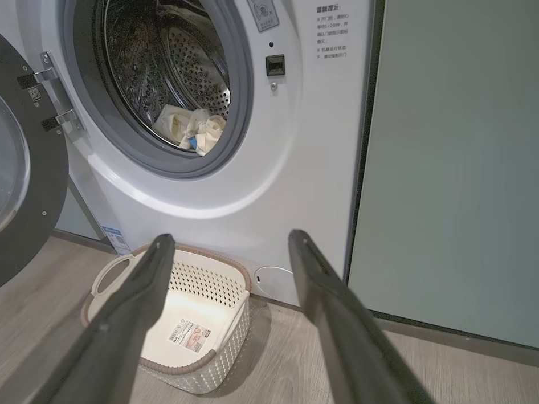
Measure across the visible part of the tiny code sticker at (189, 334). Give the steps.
Actual size ≈ 7.5 cm
Opposite edges: (174, 328), (205, 342)
Apparent size = √((205 − 174)² + (342 − 328)²) = 34 px
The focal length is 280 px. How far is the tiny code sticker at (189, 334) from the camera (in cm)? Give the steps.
Distance from the camera = focal length × actual size ÷ apparent size = 280 × 7.5 ÷ 34 = 61.8 cm
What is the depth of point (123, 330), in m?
0.068
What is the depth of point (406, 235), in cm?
36.5
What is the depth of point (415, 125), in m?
0.282
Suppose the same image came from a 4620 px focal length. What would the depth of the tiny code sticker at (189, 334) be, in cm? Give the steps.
Distance from the camera = focal length × actual size ÷ apparent size = 4620 × 7.5 ÷ 34 = 1019.1 cm
